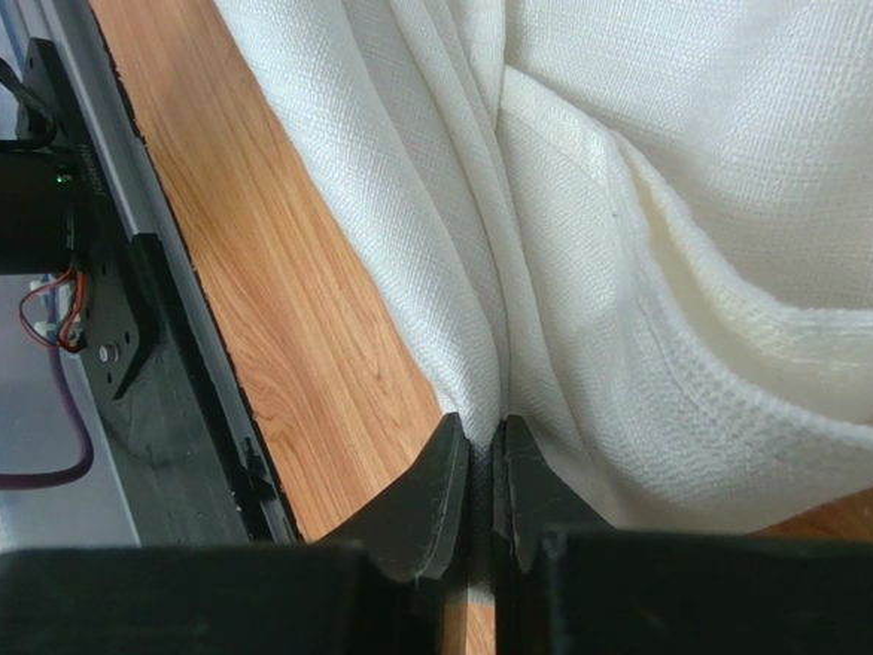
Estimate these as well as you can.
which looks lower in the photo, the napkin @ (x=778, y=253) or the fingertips the fingertips
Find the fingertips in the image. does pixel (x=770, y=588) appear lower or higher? lower
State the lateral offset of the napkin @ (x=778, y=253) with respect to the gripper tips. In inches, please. 2.1 in right
